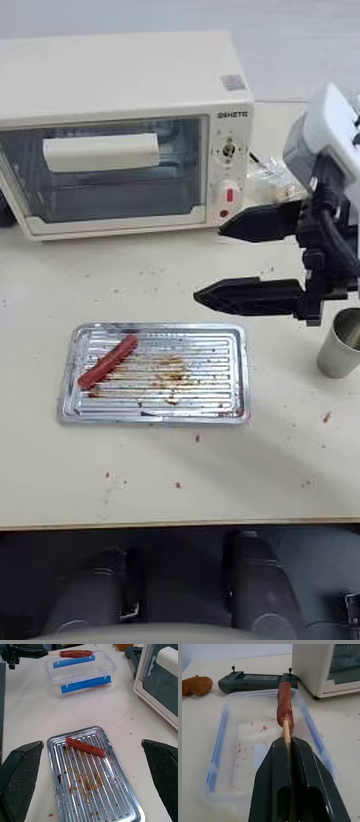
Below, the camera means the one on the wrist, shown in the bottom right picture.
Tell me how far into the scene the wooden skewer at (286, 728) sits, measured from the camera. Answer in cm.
11.3 centimeters.
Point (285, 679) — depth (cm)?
39.5 centimeters.
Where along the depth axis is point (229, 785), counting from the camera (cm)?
21.8 centimeters.
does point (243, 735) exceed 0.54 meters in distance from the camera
Nope.
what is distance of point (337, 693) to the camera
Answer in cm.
32.5 centimeters.
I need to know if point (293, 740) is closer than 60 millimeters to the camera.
Nope.
